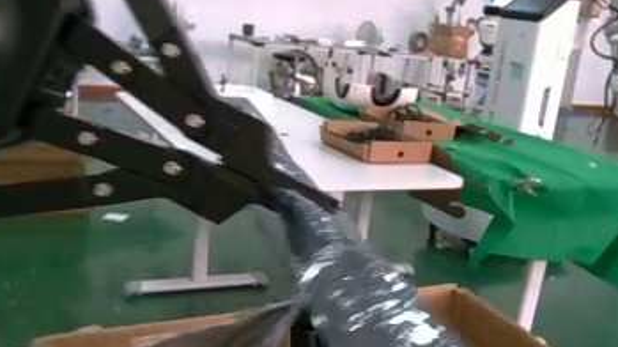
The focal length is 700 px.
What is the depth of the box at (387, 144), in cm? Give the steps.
True size ≈ 28.1 cm
Opposite edges: (320, 135), (431, 151)
Apparent size = sqrt((431 - 320)^2 + (151 - 135)^2) = 112 px
Depth = focal length * true size / apparent size = 700 * 28.1 / 112 = 175.6 cm
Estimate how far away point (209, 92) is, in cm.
21.1
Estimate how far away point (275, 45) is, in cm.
596.3
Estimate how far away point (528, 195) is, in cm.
162.4
